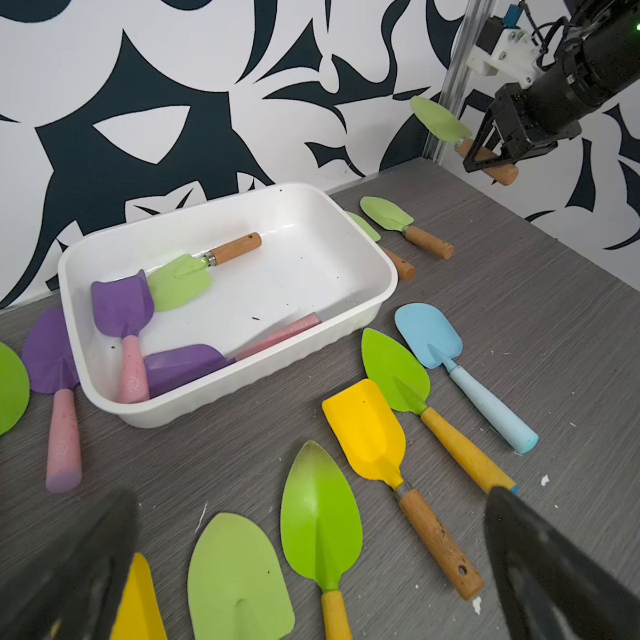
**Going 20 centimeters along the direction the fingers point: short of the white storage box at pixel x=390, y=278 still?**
yes

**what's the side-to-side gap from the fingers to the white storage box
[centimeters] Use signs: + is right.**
+10.5

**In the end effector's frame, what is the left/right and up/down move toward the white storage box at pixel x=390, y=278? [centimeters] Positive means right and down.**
[+10.5, +7.6]

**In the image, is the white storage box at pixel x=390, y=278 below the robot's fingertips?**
no

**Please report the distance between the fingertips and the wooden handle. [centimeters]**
44.7

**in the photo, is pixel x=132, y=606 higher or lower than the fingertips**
lower

